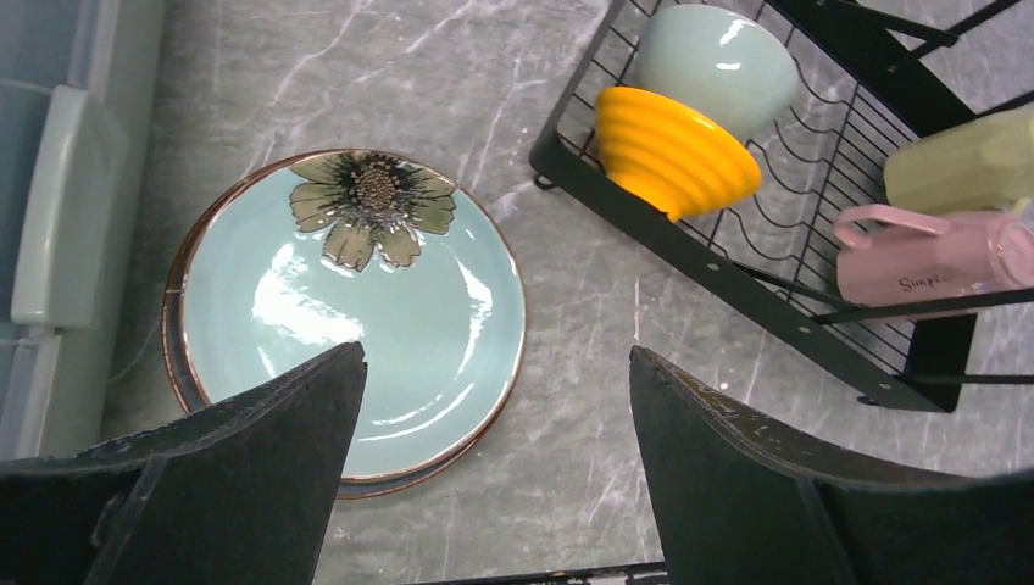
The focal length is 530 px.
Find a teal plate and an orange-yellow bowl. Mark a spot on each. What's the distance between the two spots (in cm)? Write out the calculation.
Teal plate: at (346, 250), depth ≈ 32.9 cm
Orange-yellow bowl: at (677, 161), depth ≈ 32.1 cm
Offset in the image plane ≈ 21.1 cm
Depth offset = 32.9 − 32.1 = 0.8 cm
Total distance = √(offset in the image plane² + depth offset²) = √(21.1² + 0.8²) = 21.1 cm
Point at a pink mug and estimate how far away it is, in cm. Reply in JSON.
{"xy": [960, 255], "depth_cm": 37.8}
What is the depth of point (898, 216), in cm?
40.5
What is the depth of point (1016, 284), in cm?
36.6
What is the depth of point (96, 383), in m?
0.263
